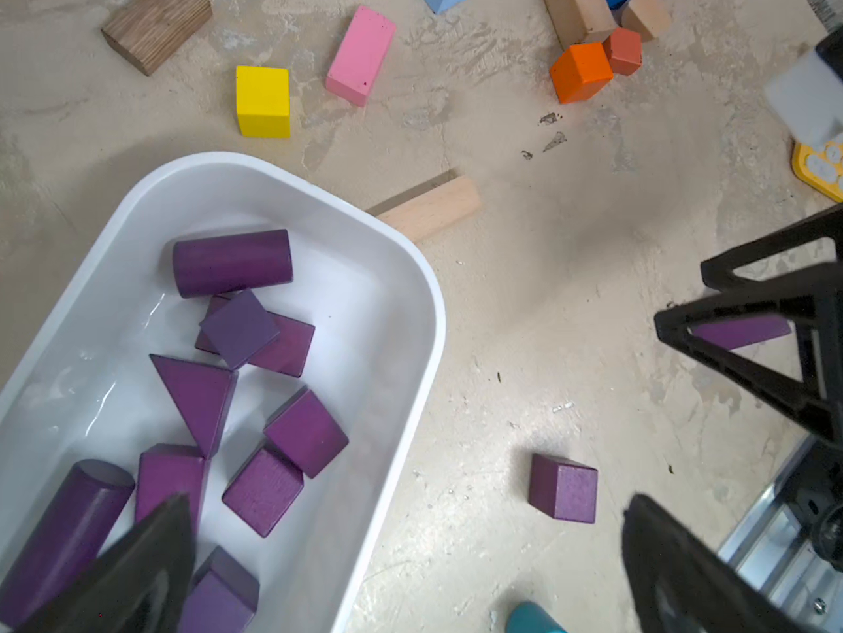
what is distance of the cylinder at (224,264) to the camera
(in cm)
23.1 centimeters.
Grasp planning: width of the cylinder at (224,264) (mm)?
28 millimeters.
